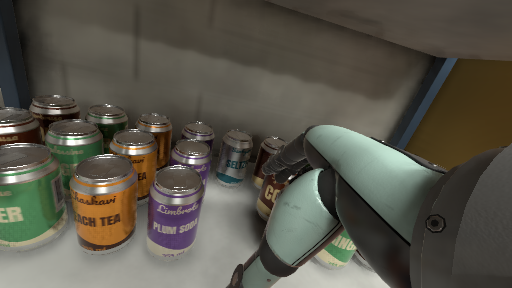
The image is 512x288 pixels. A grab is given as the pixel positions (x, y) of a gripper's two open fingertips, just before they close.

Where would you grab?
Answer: [[139, 198], [211, 199]]

